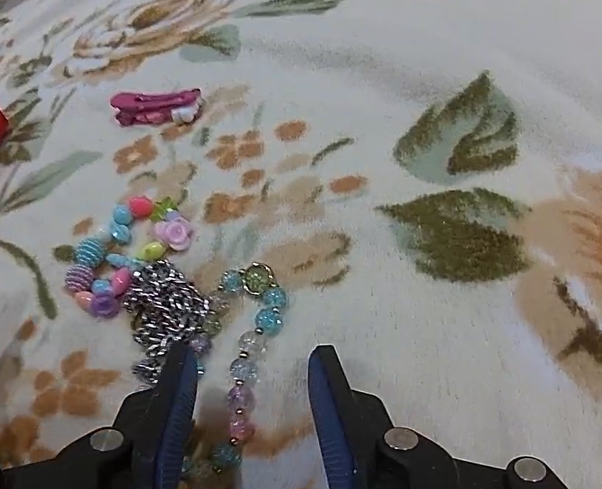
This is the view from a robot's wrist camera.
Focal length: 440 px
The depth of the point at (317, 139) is 18.9 centimeters.
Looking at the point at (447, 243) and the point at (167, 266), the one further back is the point at (167, 266).
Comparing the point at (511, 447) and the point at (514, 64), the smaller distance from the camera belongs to the point at (511, 447).
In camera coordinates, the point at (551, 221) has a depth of 13.7 centimeters.
